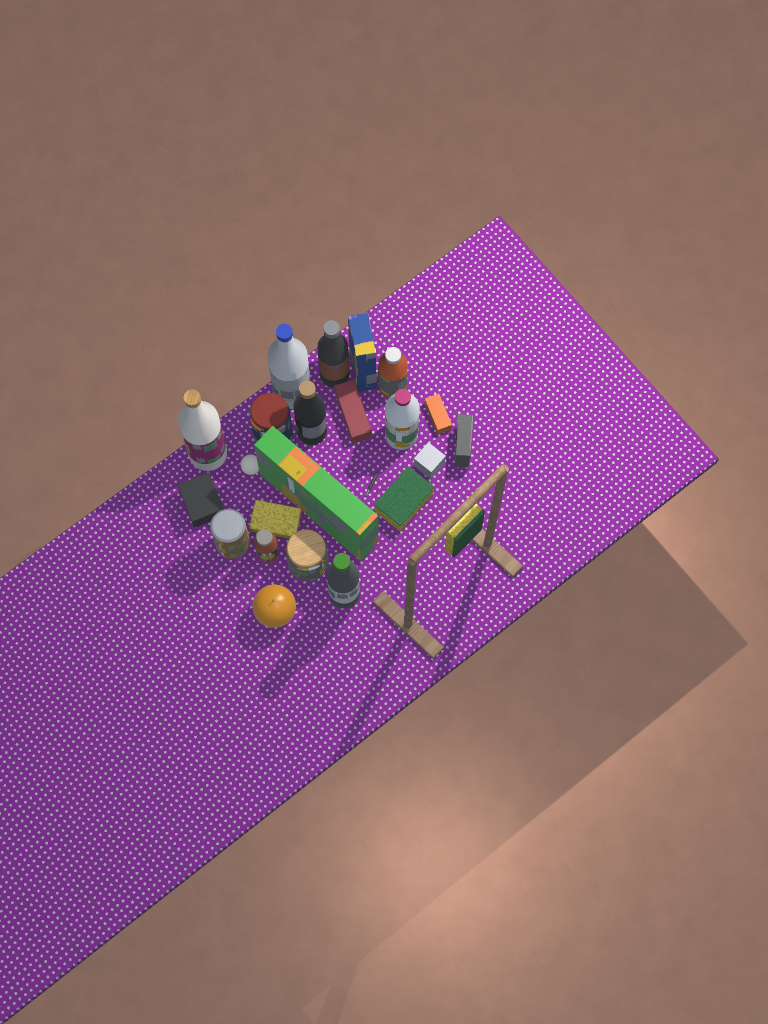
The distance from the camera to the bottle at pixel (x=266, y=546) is 10.5 feet.
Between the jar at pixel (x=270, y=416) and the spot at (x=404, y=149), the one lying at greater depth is the spot at (x=404, y=149).
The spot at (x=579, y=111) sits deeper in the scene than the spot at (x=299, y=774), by 3.8 feet.
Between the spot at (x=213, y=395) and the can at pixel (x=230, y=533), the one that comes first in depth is the can at pixel (x=230, y=533).
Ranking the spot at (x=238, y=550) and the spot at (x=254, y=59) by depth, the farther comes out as the spot at (x=254, y=59).
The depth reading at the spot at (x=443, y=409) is 11.0 feet.
